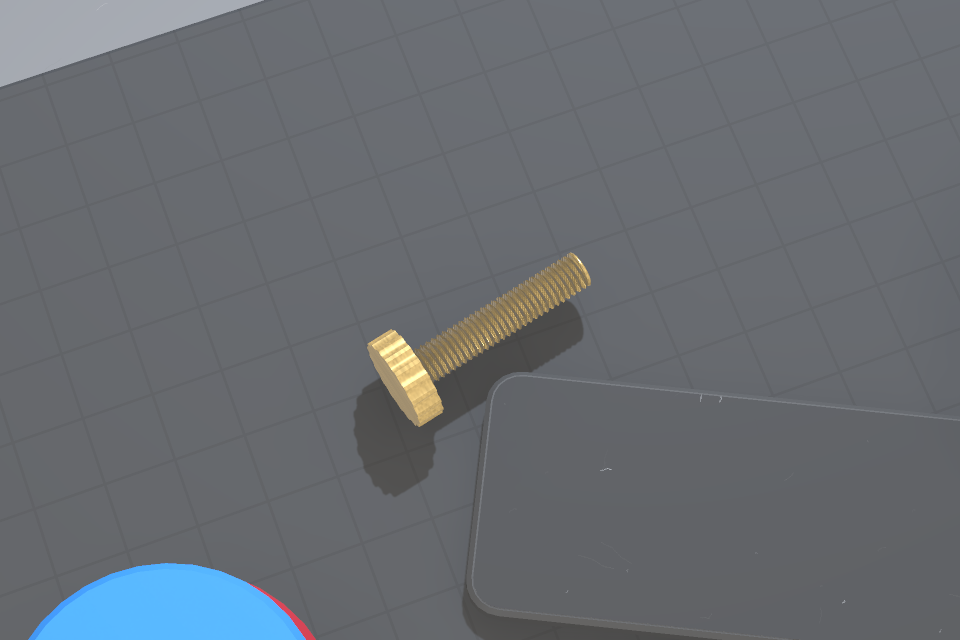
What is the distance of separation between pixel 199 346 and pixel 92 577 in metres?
0.077

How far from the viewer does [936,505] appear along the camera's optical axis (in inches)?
28.28

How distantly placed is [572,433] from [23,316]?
170 mm

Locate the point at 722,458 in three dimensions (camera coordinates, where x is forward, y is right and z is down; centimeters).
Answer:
(72.3, 7.1, 4.1)

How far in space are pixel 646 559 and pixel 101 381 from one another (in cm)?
17.1

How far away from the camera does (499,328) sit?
28.57 inches

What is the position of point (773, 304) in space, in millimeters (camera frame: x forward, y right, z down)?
(748, 89, -5)

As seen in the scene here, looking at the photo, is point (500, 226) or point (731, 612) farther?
point (500, 226)

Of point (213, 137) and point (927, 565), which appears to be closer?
point (927, 565)

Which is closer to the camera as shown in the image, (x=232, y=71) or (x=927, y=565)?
(x=927, y=565)

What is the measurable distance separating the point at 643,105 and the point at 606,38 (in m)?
0.026

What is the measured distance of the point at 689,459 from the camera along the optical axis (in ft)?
2.372

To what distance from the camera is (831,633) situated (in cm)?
70.5

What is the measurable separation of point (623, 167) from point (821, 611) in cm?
15.2

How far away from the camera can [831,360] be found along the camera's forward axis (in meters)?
0.742

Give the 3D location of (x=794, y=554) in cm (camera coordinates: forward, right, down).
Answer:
(71.3, 9.1, 6.8)

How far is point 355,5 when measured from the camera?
2.568 feet

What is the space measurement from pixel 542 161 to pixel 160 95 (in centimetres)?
12.1

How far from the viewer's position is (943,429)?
2.383ft

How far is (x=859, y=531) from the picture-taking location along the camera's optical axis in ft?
2.347

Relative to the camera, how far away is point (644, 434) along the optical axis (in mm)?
725
